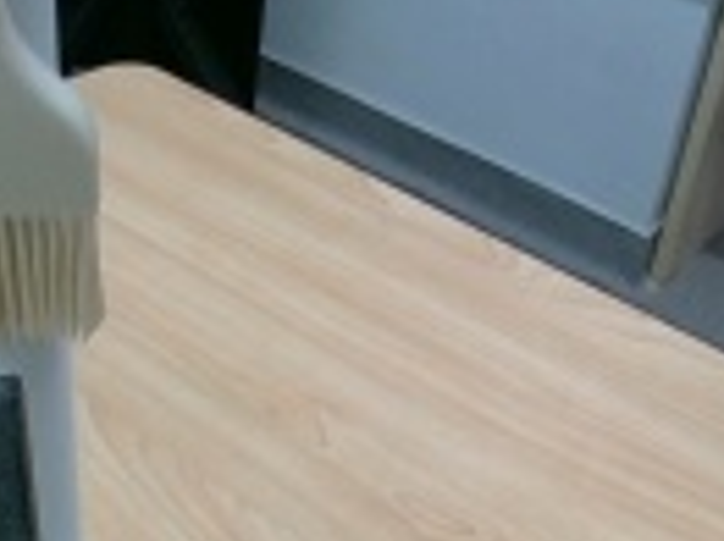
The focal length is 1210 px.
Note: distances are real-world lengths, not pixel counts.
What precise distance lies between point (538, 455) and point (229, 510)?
133 millimetres

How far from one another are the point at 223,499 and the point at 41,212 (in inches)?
11.67

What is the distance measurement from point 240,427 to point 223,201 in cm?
17.9

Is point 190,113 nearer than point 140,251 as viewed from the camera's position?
No

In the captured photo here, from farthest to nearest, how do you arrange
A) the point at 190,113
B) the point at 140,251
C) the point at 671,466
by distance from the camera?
the point at 190,113
the point at 140,251
the point at 671,466

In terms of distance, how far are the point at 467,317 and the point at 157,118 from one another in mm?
241

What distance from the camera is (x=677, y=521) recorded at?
1.562 ft

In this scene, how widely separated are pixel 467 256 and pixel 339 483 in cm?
18.5

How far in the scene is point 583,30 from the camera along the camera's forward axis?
1.68 meters

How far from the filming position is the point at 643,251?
1.76 meters

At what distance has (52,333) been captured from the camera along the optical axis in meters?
0.20

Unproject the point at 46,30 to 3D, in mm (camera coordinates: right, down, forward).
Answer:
(-44, -33, 174)

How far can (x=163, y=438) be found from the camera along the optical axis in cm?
49.1

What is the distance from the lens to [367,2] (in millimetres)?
1918

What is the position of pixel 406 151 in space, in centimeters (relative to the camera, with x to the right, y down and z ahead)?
(7.6, -19.1, 197.3)

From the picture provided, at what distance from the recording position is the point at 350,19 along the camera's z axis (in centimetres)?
195.5

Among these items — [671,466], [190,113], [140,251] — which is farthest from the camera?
[190,113]

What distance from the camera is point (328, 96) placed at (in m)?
2.04

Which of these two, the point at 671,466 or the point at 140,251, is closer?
the point at 671,466

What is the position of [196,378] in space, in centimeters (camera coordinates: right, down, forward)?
(-7.0, 4.7, 52.3)

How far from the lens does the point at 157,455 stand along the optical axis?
0.48 meters

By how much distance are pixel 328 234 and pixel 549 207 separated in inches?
49.22
